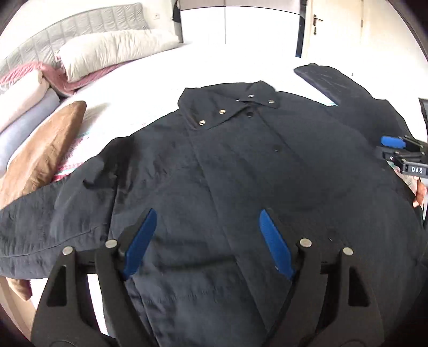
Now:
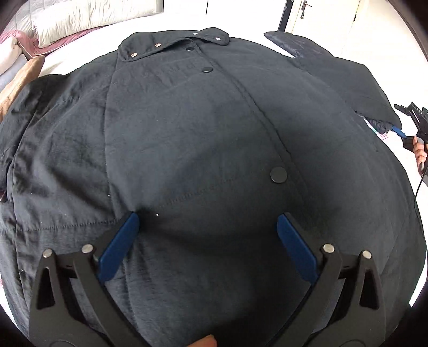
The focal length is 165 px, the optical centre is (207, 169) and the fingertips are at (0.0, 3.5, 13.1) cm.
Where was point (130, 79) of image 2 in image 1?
[216, 158]
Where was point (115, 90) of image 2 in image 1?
[208, 169]
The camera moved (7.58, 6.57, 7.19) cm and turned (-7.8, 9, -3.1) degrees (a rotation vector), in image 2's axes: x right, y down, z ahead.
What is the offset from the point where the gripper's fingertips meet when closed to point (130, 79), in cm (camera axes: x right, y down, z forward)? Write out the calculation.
In image 1: (216, 158)
Lens distortion: too large to triangulate
Depth by eye ≈ 17.0 cm
Right of the camera ≈ -9.9 cm
Down from the camera ≈ -11.5 cm
From the fingertips = (right, down, depth) - fingertips = (-9.9, -11.5, 17.0) - (0.0, 3.5, 13.1) = (-9.9, -15.0, 3.9) cm
Would the fingertips close on that exact spot? no
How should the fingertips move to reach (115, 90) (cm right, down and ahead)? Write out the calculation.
In image 1: (208, 169)
Lens distortion: too large to triangulate
Depth by eye ≈ 16.0 cm
Right of the camera ≈ -11.3 cm
Down from the camera ≈ -9.7 cm
From the fingertips = (right, down, depth) - fingertips = (-11.3, -9.7, 16.0) - (0.0, 3.5, 13.1) = (-11.3, -13.2, 2.9) cm
Would the fingertips close on that exact spot? no
